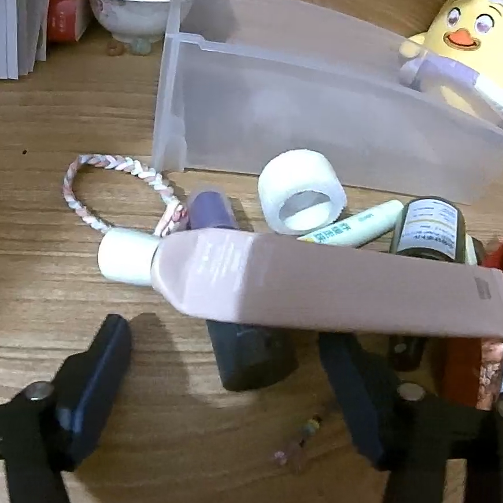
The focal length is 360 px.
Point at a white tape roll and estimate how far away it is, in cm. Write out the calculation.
Position in the image: (301, 194)
Edge pixels: (262, 207), (336, 176)
Apparent size = sqrt((336 - 262)^2 + (207 - 176)^2) = 80 px
Real size: about 3.7 cm
Distance from the camera = focal length * real size / apparent size = 360 * 3.7 / 80 = 16.6 cm
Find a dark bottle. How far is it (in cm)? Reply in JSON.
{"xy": [253, 356], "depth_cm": 10.4}
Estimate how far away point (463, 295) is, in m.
0.08
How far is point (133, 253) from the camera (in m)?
0.13
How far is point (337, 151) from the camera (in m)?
0.19
